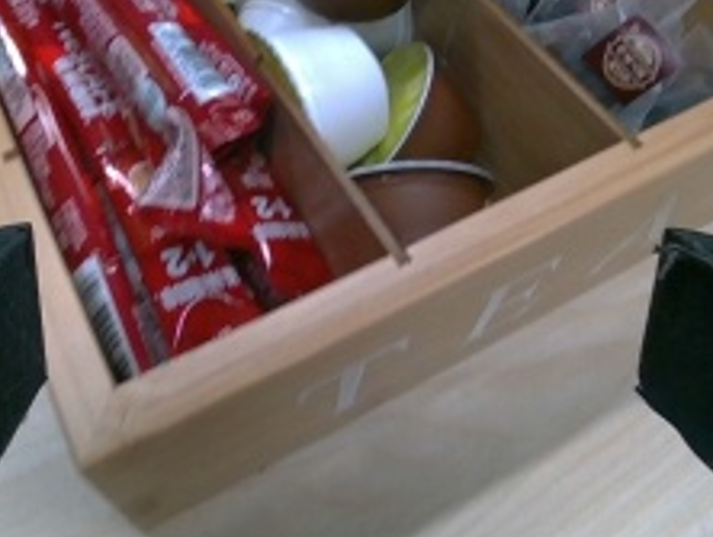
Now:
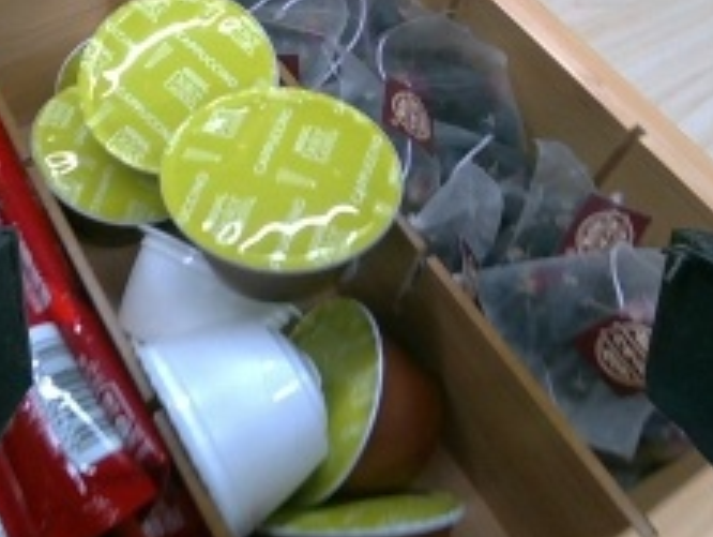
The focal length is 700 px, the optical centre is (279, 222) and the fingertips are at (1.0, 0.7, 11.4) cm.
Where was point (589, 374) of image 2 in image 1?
[597, 81]
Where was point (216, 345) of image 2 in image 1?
[315, 34]
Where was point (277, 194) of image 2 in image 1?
out of view
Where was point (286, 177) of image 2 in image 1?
out of view
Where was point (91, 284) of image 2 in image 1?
out of view
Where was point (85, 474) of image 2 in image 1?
[208, 103]
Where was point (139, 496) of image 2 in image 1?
[248, 126]
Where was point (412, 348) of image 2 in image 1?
[457, 86]
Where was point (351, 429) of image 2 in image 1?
[406, 113]
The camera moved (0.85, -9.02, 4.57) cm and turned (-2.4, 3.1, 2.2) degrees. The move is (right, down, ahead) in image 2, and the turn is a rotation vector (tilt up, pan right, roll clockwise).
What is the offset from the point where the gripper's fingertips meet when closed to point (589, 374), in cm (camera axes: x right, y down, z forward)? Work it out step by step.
Same point in image 1: (597, 81)
Lens distortion: small
Corrected for the turn = (597, 81) rotated by (2.4, -3.1, -2.2) degrees = (549, 42)
Shift in y = 42 - 374 = -332 px
Pixels from centre = 42 - 222 = -180 px
Depth = (focal length · move down - pixels from centre · move ahead) / shift = (700 · (-9.02) - (-180) · 4.57) / (-332) = (-6314 - (-822.6)) / (-332) = -5491.4 / (-332) = 16.5 cm
Right of the camera = (x - centre x) · depth / focal length = (589 - 279) · 16.5 / 700 = 7.3 cm
Down from the camera = (y - centre y) · depth / focal length = (374 - 222) · 16.5 / 700 = 3.6 cm
From the fingertips = (right, down, depth) - fingertips = (7.3, 3.6, 16.5) - (1.0, 0.7, 11.4) = (6.3, 2.9, 5.1) cm
Between the fingers? no
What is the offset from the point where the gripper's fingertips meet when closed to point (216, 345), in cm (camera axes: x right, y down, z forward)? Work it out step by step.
Same point in image 1: (315, 34)
Lens distortion: small
Corrected for the turn = (315, 34) rotated by (2.4, -3.1, -2.2) degrees = (269, 2)
Shift in y = 2 - 345 = -343 px
Pixels from centre = 2 - 222 = -220 px
Depth = (focal length · move down - pixels from centre · move ahead) / shift = (700 · (-9.02) - (-220) · 4.57) / (-343) = (-6314 - (-1005.4)) / (-343) = -5308.6 / (-343) = 15.5 cm
Right of the camera = (x - centre x) · depth / focal length = (216 - 279) · 15.5 / 700 = -1.4 cm
Down from the camera = (y - centre y) · depth / focal length = (345 - 222) · 15.5 / 700 = 2.7 cm
From the fingertips = (right, down, depth) - fingertips = (-1.4, 2.7, 15.5) - (1.0, 0.7, 11.4) = (-2.4, 2.0, 4.1) cm
Between the fingers? no
